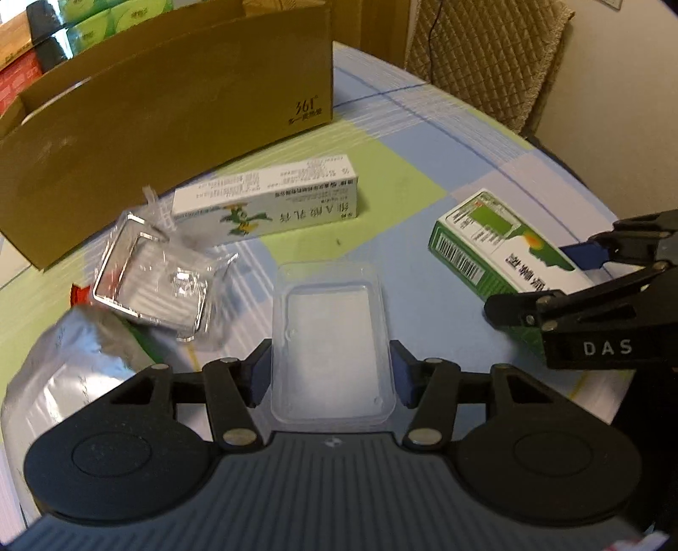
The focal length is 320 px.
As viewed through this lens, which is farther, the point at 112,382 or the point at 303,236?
the point at 303,236

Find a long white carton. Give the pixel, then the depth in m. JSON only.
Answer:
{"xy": [267, 204], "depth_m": 0.199}

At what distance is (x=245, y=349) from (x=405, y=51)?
1040mm

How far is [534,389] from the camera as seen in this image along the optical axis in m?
0.074

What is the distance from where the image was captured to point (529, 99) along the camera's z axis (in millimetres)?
549

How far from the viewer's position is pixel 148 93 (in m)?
0.172

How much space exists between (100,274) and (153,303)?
37mm

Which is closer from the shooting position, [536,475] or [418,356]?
[536,475]

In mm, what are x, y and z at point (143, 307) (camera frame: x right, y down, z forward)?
(-109, 22, 156)

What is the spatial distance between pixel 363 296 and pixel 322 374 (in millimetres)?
55

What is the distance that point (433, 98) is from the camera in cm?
34.3

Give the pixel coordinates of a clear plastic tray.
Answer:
[331, 335]

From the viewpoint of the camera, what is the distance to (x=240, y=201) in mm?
191

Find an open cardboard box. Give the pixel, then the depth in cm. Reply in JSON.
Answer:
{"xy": [170, 106], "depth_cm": 19.1}

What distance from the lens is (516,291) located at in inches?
6.15

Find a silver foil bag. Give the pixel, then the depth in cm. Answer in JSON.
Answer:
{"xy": [76, 365], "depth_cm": 11.1}

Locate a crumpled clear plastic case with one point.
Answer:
(157, 284)

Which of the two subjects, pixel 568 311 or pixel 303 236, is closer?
pixel 568 311

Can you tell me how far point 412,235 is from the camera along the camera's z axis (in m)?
0.219

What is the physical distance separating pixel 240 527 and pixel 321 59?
11.88 inches

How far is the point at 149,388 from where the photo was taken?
0.080 metres

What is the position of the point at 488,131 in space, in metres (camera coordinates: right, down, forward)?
(0.177, -0.157, 0.304)
